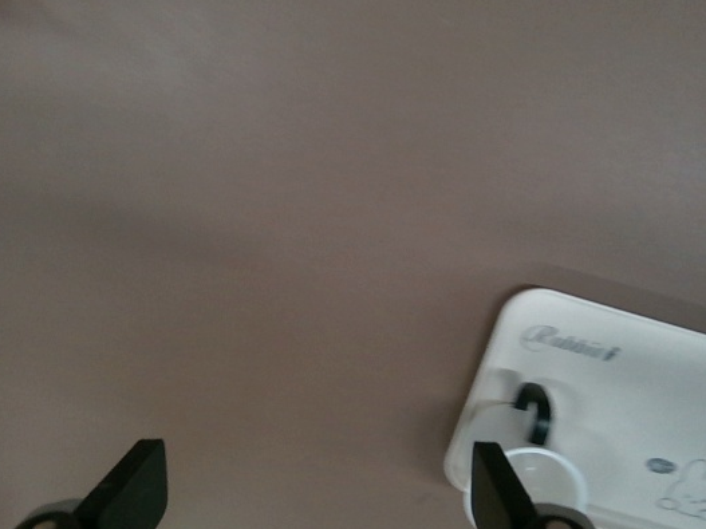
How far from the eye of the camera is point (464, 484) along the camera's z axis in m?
0.507

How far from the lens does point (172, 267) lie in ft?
1.612

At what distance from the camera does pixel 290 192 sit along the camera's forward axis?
1.533 feet

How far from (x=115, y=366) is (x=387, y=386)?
274mm

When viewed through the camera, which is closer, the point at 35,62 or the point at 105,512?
the point at 105,512

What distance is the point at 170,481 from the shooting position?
0.546 meters

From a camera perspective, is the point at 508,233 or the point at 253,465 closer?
the point at 508,233

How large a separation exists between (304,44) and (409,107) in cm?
10.3

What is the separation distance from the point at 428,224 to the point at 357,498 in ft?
0.967

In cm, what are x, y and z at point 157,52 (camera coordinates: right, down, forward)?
(-16.9, -18.3, 44.9)

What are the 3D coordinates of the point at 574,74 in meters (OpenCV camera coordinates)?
(0.182, -0.156, 0.428)

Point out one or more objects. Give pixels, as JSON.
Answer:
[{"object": "cup", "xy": [527, 472]}]

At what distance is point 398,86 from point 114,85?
250mm

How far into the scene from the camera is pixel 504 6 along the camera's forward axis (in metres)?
0.420

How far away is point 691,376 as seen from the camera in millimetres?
476

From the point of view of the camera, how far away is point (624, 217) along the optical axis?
1.478 feet

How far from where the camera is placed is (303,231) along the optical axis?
474 millimetres

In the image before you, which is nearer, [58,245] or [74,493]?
[58,245]
